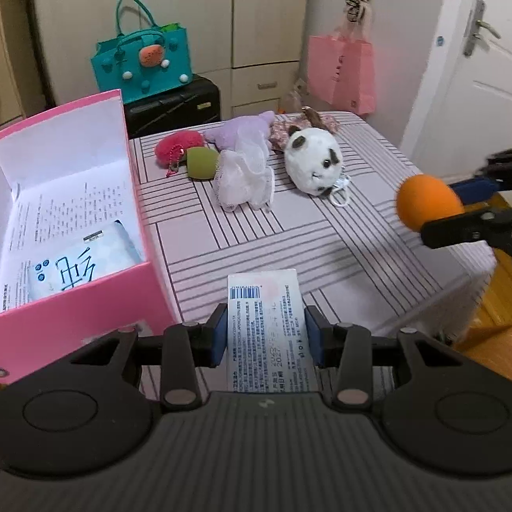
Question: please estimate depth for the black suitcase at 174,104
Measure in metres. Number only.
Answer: 0.823

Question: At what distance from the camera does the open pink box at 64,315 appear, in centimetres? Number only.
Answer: 13.7

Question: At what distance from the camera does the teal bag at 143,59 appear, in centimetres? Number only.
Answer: 66.4

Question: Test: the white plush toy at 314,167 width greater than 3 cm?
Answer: yes

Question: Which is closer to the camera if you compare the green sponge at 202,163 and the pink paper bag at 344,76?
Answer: green sponge

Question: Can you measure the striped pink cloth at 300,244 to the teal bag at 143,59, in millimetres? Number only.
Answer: 742

